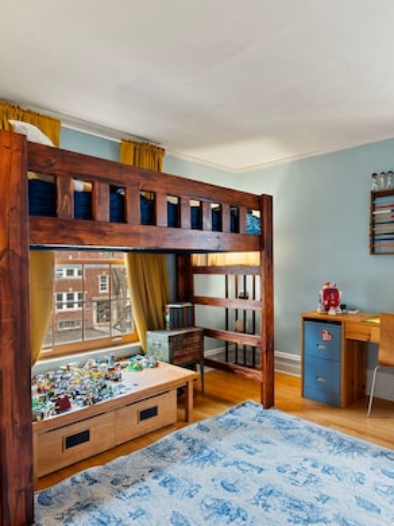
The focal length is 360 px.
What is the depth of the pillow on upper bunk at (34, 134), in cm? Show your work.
Edge pixels: (11, 119), (52, 146)
True size ≈ 27.5 cm
Apparent size = sqrt((52 - 11)^2 + (146 - 119)^2) = 49 px
Distance from the camera = focal length * true size / apparent size = 360 * 27.5 / 49 = 202.0 cm
